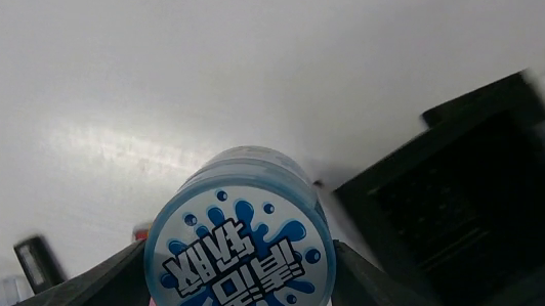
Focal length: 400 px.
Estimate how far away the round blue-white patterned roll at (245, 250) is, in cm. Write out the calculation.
Physical size ≈ 6.2 cm
Opposite edges: (149, 287), (325, 221)
Size in the image = √((325 − 149)² + (287 − 221)²) = 188 px
Depth = focal length × physical size / size in the image = 400 × 6.2 / 188 = 13.2 cm
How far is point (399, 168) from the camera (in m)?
0.19
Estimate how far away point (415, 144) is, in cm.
19.2
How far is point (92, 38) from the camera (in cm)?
32.7
